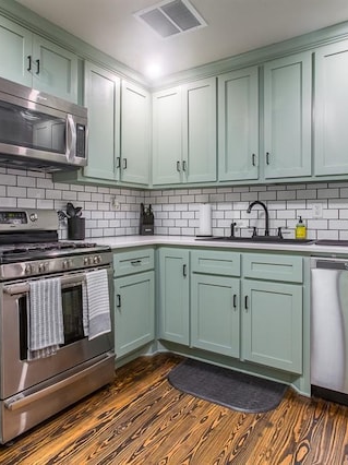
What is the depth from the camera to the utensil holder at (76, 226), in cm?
277.4
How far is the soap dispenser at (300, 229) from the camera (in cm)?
274.3
